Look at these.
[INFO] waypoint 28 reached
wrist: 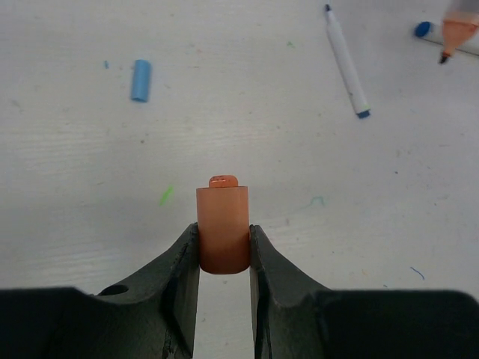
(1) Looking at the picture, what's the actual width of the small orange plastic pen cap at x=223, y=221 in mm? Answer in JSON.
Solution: {"estimate_mm": 23}
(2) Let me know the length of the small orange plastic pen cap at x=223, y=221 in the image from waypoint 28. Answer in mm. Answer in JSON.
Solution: {"estimate_mm": 45}
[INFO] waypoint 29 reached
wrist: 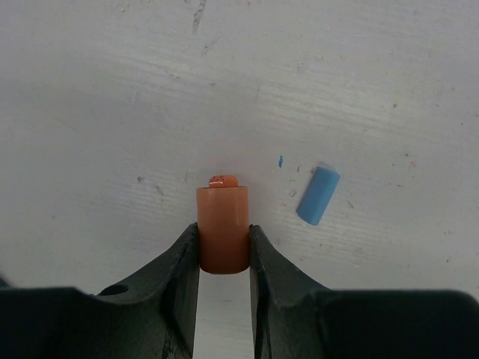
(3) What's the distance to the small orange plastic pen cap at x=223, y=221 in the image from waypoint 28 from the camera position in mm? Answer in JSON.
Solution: {"estimate_mm": 130}
